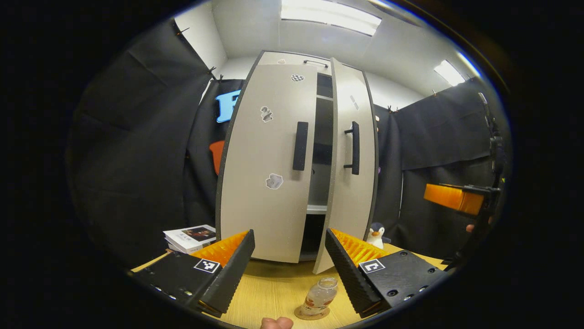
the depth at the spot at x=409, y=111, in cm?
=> That's 100.5 cm.
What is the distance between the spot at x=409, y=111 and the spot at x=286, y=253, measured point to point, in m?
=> Close to 1.639 m.
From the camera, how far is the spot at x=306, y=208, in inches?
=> 16.3 in or so.
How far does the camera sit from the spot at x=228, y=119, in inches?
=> Roughly 38.3 in from the viewpoint.
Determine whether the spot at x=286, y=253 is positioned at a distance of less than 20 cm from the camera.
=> no
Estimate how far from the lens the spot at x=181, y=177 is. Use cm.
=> Roughly 78.7 cm.
